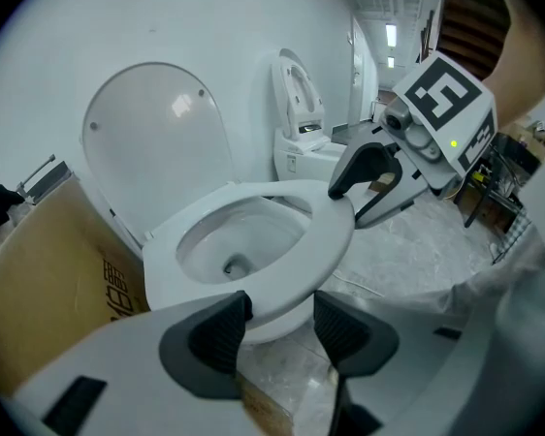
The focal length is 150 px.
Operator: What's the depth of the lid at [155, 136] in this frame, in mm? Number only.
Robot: 270
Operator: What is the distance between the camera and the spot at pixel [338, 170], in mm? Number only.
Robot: 184
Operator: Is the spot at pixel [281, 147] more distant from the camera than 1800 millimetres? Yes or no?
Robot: no
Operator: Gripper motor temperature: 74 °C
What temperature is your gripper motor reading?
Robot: 74 °C
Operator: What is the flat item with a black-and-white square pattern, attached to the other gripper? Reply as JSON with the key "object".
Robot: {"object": "fiducial marker"}
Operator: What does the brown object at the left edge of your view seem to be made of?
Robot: It seems to be made of cardboard.
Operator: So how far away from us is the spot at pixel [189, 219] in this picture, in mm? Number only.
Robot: 377
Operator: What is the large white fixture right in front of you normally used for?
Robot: Going to the bathroom
